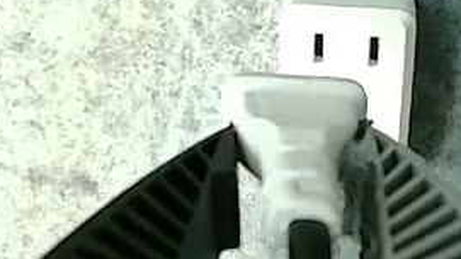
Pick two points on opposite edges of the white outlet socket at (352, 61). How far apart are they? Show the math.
True size ≈ 3.0 cm
Endpoints: (277, 56), (413, 66)
Apparent size = √((413 - 277)² + (66 - 56)²) = 136 px
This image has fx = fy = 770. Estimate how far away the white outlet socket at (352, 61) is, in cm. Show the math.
Distance = focal length × true size / apparent size = 770 × 3.0 / 136 = 17.0 cm
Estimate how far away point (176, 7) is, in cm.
19.4
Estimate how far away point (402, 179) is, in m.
0.12
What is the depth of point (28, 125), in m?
0.21
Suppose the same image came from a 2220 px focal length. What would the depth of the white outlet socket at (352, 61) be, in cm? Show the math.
Distance = focal length × true size / apparent size = 2220 × 3.0 / 136 = 49.0 cm
